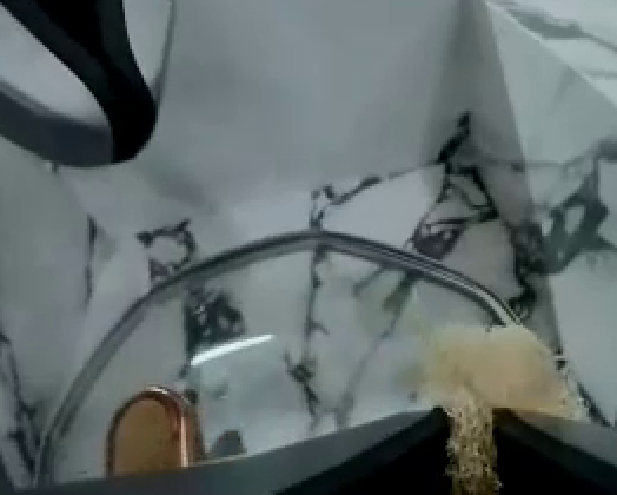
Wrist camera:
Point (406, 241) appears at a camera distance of 225 millimetres.
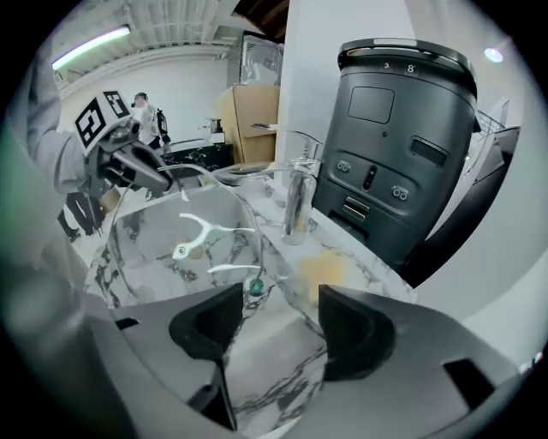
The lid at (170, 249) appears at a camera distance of 319 millimetres.
